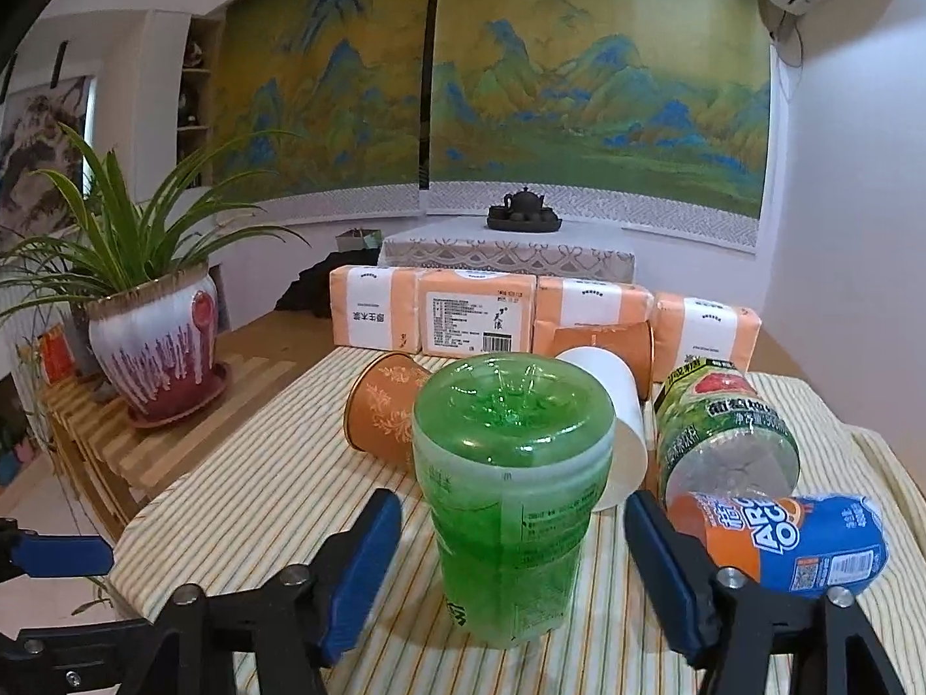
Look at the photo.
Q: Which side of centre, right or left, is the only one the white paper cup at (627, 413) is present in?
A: right
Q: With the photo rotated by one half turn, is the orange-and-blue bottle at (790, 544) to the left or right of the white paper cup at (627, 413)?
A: left
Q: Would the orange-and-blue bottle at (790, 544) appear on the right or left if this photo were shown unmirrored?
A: right
